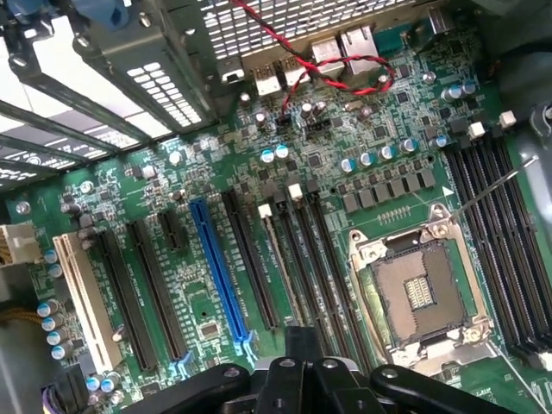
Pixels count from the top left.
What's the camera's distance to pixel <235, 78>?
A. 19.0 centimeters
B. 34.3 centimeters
A. 19.0 centimeters
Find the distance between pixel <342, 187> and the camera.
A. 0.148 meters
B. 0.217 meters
B. 0.217 meters
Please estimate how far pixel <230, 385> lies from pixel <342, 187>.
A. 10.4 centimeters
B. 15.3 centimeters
B. 15.3 centimeters
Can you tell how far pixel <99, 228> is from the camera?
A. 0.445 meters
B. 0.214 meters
B. 0.214 meters
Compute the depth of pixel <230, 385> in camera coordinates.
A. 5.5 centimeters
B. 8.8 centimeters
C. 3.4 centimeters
B. 8.8 centimeters
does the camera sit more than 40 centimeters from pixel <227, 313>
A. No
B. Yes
A. No
